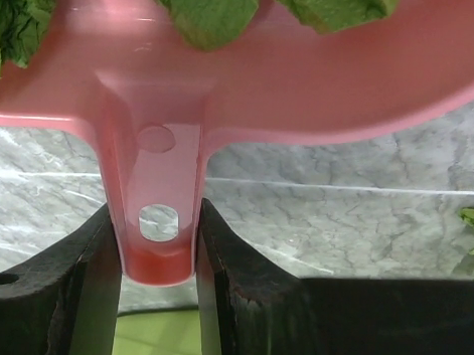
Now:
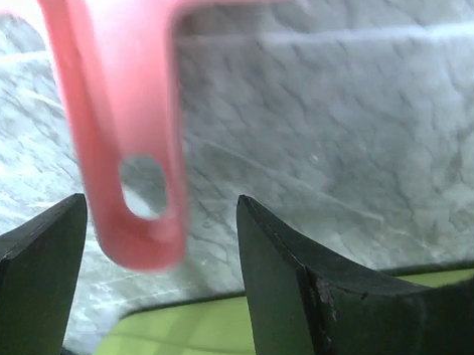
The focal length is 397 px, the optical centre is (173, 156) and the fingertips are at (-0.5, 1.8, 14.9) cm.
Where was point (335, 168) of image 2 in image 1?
[304, 246]
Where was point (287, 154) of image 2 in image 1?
[271, 237]
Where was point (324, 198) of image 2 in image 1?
[293, 260]
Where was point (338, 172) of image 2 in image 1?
[306, 248]
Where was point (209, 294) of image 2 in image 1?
[190, 305]
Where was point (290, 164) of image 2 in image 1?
[272, 242]
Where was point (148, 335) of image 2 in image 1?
[142, 339]
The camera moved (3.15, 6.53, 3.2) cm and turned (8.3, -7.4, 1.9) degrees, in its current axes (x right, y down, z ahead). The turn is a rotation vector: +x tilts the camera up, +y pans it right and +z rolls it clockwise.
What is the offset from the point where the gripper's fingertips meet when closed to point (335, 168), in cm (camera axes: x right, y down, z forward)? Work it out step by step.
Same point in image 1: (304, 246)
Lens distortion: small
Without the rotation = (304, 246) rotated by (-8.3, 7.4, -1.9) degrees = (376, 310)
Disparity in y = 310 - 168 = 142 px
Pixels from centre = 310 - 156 = 154 px
Depth = (focal length * move down - pixels from centre * move ahead) / disparity = (397 * 6.53 - 154 * 3.2) / 142 = (2592.41 - 492.8) / 142 = 2099.61 / 142 = 14.8 cm
Right of the camera = (x - centre x) * depth / focal length = (335 - 173) * 14.8 / 397 = 6.0 cm
Down from the camera = (y - centre y) * depth / focal length = (168 - 156) * 14.8 / 397 = 0.4 cm
Offset = (right, down, depth) - fingertips = (6.0, 0.4, 14.8) - (-0.5, 1.8, 14.9) = (6.5, -1.4, -0.1) cm
Between the fingers? no
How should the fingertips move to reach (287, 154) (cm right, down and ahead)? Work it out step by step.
Same point in image 1: (271, 237)
Lens distortion: small
Without the rotation = (271, 237) rotated by (-8.3, 7.4, -1.9) degrees = (337, 300)
Disparity in y = 300 - 154 = 146 px
Pixels from centre = 300 - 156 = 144 px
Depth = (focal length * move down - pixels from centre * move ahead) / disparity = (397 * 6.53 - 144 * 3.2) / 146 = (2592.41 - 460.8) / 146 = 2131.61 / 146 = 14.6 cm
Right of the camera = (x - centre x) * depth / focal length = (287 - 173) * 14.6 / 397 = 4.2 cm
Down from the camera = (y - centre y) * depth / focal length = (154 - 156) * 14.6 / 397 = -0.1 cm
Offset = (right, down, depth) - fingertips = (4.2, -0.1, 14.6) - (-0.5, 1.8, 14.9) = (4.7, -1.9, -0.3) cm
Between the fingers? maybe
